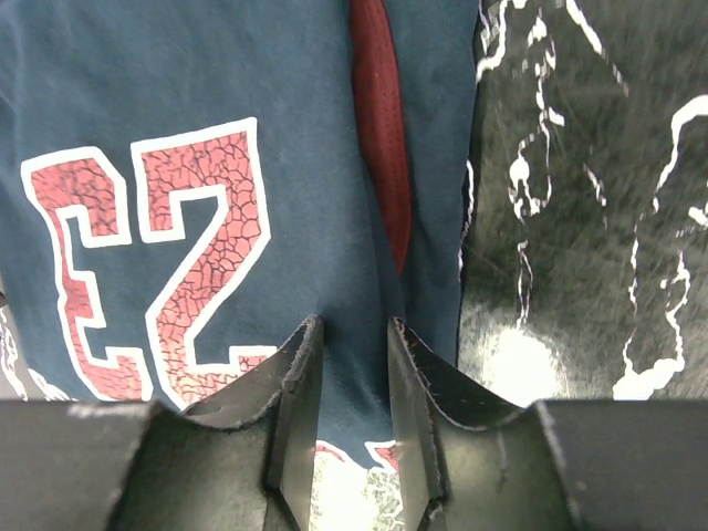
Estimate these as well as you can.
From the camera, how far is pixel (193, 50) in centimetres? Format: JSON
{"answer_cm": 15.2}
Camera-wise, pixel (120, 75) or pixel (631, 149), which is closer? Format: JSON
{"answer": "pixel (631, 149)"}
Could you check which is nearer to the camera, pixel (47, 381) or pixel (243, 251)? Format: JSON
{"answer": "pixel (243, 251)"}
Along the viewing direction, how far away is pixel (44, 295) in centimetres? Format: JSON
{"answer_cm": 20.4}
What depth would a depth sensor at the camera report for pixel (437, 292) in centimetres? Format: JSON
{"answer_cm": 16.0}
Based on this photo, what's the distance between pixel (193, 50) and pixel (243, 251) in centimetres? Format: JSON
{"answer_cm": 7.3}
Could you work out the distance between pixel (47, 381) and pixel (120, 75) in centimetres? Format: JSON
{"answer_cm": 16.4}
